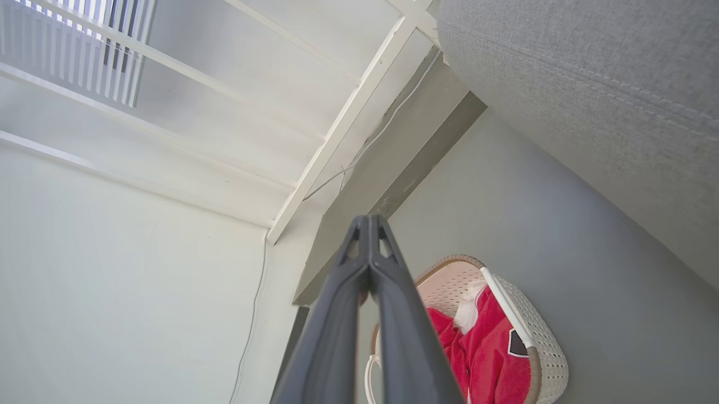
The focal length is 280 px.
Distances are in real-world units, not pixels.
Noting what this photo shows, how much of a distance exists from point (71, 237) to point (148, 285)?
0.24m

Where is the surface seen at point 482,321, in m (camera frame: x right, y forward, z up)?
(0.181, 0.402, -0.179)

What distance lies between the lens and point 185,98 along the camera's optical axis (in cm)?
85.8

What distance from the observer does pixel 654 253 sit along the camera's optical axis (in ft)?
1.02

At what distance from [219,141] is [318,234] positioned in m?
0.48

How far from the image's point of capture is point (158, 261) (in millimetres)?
829

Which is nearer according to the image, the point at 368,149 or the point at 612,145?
the point at 612,145

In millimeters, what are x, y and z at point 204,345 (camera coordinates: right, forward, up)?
(-513, 886, -477)

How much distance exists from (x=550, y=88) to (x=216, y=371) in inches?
45.23

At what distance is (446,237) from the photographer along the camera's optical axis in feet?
1.99

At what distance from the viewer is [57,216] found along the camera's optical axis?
0.70m

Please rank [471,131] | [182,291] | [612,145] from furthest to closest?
[182,291]
[471,131]
[612,145]

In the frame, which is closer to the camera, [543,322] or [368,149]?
[543,322]

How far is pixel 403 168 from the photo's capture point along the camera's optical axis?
73.1 cm

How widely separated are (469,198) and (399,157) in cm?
24.8

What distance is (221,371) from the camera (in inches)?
35.85

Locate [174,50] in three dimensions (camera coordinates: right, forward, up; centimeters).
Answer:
(-54.1, 77.8, 43.7)

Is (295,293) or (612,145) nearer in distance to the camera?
(612,145)

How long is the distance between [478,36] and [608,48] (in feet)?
0.48

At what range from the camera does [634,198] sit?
7.22 inches

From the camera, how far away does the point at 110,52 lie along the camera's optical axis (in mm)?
654

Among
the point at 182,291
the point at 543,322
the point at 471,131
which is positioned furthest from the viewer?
the point at 182,291

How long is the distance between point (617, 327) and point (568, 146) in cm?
26.1
